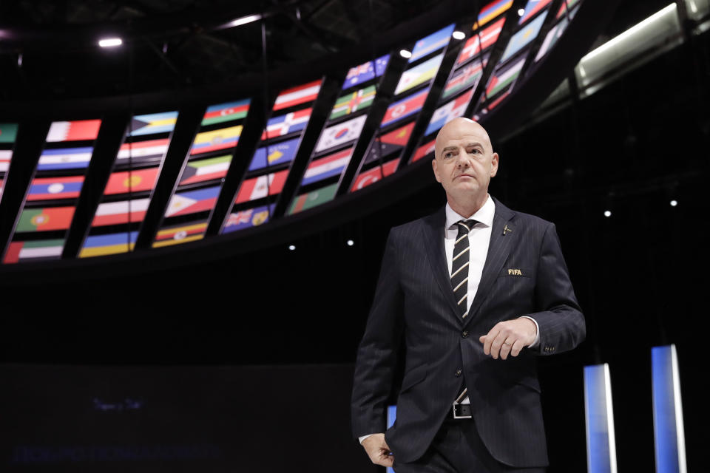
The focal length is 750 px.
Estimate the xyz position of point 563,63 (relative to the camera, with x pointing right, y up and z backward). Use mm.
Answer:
(1648, 1362, -5883)

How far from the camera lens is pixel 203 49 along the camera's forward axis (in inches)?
416

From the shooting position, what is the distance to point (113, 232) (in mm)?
8414

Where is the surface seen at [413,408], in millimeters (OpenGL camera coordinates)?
(128, -380, -1649)

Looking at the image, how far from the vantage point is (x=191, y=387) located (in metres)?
6.29

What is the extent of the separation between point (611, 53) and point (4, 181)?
6.84 metres

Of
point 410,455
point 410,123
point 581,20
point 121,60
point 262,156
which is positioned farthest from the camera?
point 121,60

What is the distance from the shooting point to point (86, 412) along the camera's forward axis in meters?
6.12

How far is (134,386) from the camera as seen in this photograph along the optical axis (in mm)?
6262

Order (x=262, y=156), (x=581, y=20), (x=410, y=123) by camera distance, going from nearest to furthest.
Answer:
1. (x=581, y=20)
2. (x=410, y=123)
3. (x=262, y=156)

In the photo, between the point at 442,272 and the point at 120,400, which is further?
the point at 120,400

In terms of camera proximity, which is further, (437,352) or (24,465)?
(24,465)

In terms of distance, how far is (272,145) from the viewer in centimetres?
838

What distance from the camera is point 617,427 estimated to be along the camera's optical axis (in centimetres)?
539

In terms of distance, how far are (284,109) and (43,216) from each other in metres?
3.06

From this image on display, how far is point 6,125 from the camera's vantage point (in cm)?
920

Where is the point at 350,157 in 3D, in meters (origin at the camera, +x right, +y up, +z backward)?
(-0.05, 0.80, -7.62)

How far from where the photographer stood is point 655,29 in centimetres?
566

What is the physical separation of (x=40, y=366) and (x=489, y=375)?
17.8 ft

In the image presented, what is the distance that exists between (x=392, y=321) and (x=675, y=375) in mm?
3886

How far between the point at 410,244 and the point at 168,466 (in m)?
4.92

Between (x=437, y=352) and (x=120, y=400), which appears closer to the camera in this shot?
(x=437, y=352)

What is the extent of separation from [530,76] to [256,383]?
341cm
